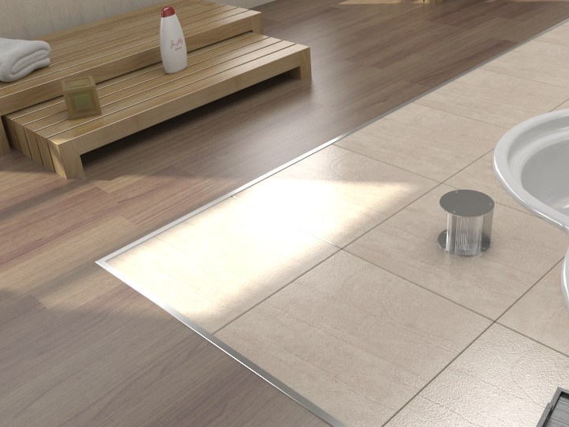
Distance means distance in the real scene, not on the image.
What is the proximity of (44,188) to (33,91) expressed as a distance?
50cm

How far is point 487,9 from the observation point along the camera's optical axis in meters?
4.02

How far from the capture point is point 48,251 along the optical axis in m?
2.14

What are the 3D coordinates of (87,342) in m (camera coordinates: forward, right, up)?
(1.77, -0.49, -0.32)

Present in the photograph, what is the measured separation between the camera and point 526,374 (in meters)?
1.57

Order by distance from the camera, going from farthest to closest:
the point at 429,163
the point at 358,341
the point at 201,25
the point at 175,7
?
the point at 175,7, the point at 201,25, the point at 429,163, the point at 358,341

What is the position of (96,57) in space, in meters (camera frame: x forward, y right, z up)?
(3.02, -0.81, 0.67)

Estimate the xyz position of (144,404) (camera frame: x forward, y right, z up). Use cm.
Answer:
(157, -31, -42)

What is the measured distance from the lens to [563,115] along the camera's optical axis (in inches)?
106

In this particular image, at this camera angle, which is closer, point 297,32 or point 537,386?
point 537,386

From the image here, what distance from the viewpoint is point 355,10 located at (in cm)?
417

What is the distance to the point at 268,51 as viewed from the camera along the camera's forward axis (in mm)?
3184

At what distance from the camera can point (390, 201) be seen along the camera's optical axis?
7.37 feet

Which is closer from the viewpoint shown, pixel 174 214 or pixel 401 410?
pixel 401 410

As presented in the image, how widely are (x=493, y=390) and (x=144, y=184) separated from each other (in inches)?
55.8

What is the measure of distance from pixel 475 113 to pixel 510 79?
0.41 meters

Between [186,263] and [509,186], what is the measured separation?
105 cm

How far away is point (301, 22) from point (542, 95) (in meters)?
1.62

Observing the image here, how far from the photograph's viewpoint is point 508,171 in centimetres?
232

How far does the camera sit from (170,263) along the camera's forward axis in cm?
204

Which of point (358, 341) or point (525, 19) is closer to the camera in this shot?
point (358, 341)

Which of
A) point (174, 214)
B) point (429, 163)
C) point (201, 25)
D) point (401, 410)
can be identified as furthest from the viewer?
point (201, 25)

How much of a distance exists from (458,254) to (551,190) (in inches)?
39.5
